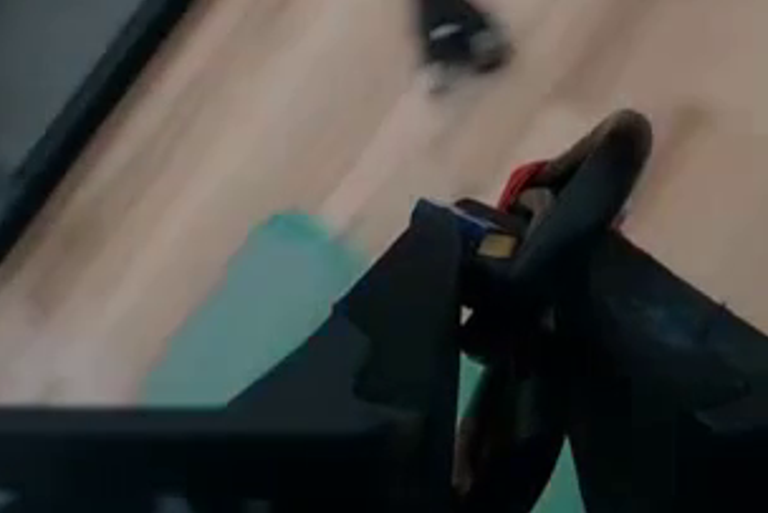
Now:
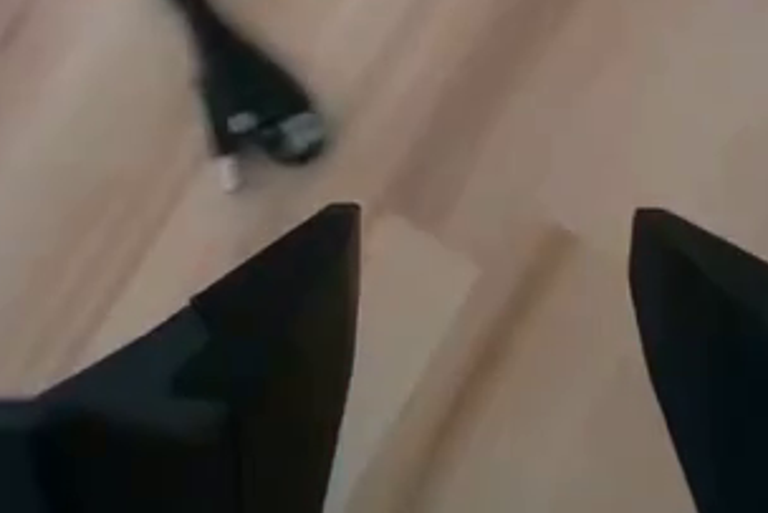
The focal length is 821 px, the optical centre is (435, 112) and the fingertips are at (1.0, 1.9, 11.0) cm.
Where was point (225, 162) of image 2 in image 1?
[431, 73]
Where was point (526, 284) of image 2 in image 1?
[667, 151]
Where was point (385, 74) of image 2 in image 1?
[555, 6]
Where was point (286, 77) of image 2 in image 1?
[479, 13]
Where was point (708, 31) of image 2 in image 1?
out of view
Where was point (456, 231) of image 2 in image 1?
[608, 112]
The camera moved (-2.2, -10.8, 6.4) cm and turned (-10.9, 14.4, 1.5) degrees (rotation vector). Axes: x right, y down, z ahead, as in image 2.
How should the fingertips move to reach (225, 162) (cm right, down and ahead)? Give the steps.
Match in image 1: (431, 73)
Lens distortion: small
With the camera's turn undone = (431, 73) rotated by (10.9, -14.4, -1.5) degrees = (213, -89)
Shift in y = -89 − 162 = -251 px
Pixels from centre = -89 − 112 = -201 px
Depth = (focal length × move down − pixels from centre × move ahead) / shift = (821 × (-10.8) − (-201) × 6.4) / (-251) = (-8866.8 − (-1286.4)) / (-251) = -7580.4 / (-251) = 30.2 cm
Right of the camera = (x − centre x) × depth / focal length = (225 − 435) × 30.2 / 821 = -7.7 cm
Down from the camera = (y − centre y) × depth / focal length = (162 − 112) × 30.2 / 821 = 1.8 cm
Offset = (right, down, depth) − fingertips = (-7.7, 1.8, 30.2) − (1.0, 1.9, 11.0) = (-8.7, -0.1, 19.2) cm
Between the fingers? no
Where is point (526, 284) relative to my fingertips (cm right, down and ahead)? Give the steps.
Match in image 1: (667, 151)
Lens distortion: small
With the camera's turn undone = (667, 151) rotated by (10.9, -14.4, -1.5) degrees = (454, -9)
Shift in y = -9 − 284 = -293 px
Pixels from centre = -9 − 112 = -121 px
Depth = (focal length × move down − pixels from centre × move ahead) / shift = (821 × (-10.8) − (-121) × 6.4) / (-293) = (-8866.8 − (-774.4)) / (-293) = -8092.4 / (-293) = 27.6 cm
Right of the camera = (x − centre x) × depth / focal length = (526 − 435) × 27.6 / 821 = 3.1 cm
Down from the camera = (y − centre y) × depth / focal length = (284 − 112) × 27.6 / 821 = 5.8 cm
Offset = (right, down, depth) − fingertips = (3.1, 5.8, 27.6) − (1.0, 1.9, 11.0) = (2.1, 3.9, 16.6) cm
Between the fingers? no
